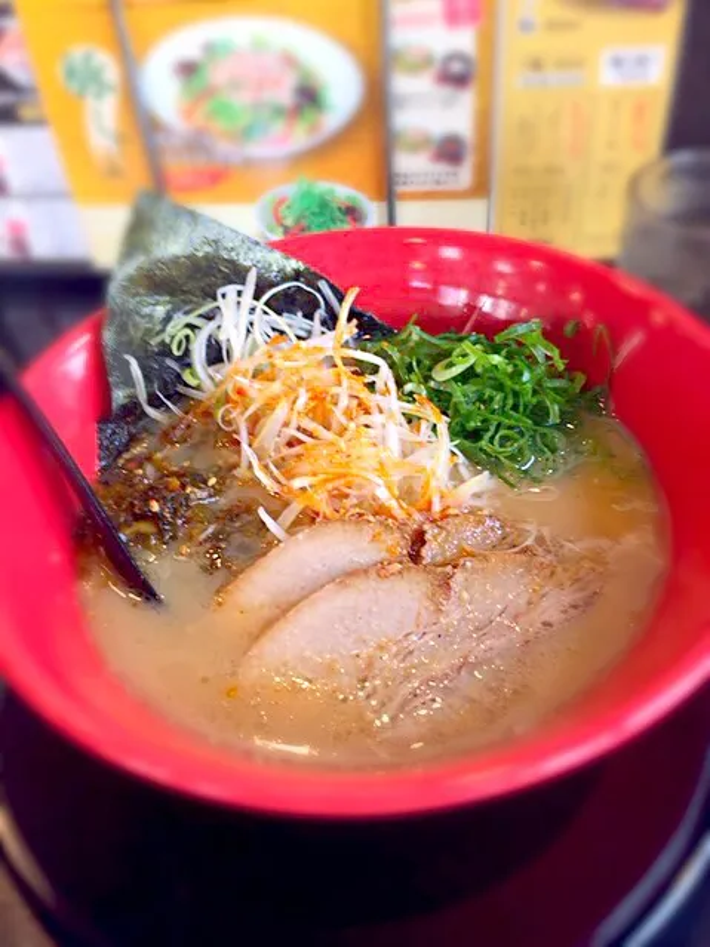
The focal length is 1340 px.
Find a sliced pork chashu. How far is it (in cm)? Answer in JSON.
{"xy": [418, 632], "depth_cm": 32.5}
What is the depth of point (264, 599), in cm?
33.6
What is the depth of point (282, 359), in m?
0.380
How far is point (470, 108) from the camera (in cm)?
48.6
